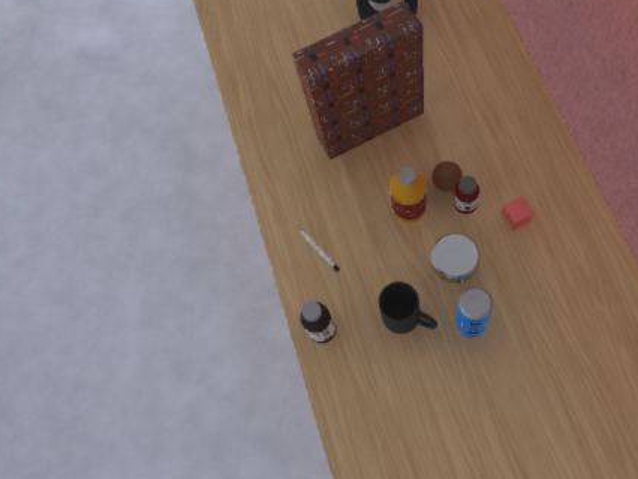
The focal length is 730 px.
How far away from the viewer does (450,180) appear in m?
1.293

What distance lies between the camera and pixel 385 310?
1.276m

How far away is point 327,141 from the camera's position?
4.352 ft

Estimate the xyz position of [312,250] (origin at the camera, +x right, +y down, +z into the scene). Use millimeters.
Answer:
(-12, 20, 1337)

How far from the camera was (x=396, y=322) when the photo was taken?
3.890 ft

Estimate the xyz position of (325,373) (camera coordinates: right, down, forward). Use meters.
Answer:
(0.012, 0.228, 1.258)

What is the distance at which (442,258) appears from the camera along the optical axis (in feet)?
4.137

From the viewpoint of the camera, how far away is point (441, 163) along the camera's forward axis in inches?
51.46

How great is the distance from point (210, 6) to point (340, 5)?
284mm

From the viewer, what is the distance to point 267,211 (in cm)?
137.7

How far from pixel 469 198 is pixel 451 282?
15.1 centimetres

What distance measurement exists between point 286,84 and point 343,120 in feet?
0.771

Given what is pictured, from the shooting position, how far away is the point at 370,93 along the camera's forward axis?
1249 mm
